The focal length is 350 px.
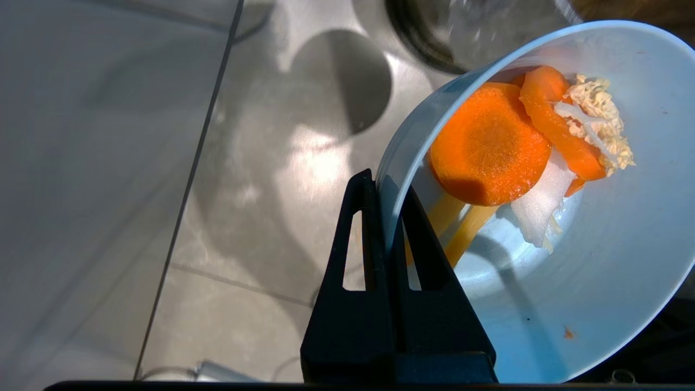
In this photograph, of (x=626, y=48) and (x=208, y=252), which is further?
(x=208, y=252)

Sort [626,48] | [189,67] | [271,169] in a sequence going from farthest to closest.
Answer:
[271,169] > [189,67] > [626,48]

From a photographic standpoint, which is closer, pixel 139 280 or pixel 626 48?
pixel 626 48

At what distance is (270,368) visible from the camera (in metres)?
0.650

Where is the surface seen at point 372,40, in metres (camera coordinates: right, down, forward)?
(0.031, -0.209, 0.459)

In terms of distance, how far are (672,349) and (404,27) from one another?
50.3 cm

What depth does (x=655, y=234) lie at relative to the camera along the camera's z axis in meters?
0.137

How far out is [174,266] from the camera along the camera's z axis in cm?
55.6

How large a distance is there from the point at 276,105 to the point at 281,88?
0.078 feet

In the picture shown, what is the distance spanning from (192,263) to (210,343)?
0.166 metres

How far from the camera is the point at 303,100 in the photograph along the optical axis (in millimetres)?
479

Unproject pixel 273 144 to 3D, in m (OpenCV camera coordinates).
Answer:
(-0.107, -0.079, 0.498)

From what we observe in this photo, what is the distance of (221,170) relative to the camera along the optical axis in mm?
504

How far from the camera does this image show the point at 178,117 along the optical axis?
0.333 meters

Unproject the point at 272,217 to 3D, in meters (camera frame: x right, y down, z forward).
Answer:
(-0.116, 0.026, 0.540)

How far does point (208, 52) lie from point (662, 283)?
1.220ft

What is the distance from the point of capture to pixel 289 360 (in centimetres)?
64.7

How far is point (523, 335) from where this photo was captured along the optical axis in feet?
0.490

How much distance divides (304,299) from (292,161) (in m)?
0.244

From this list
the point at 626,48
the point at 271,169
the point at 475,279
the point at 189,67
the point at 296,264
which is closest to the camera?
the point at 626,48

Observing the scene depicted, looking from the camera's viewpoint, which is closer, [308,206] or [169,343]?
[308,206]

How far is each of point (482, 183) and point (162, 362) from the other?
693 millimetres

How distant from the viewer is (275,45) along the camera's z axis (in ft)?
1.475
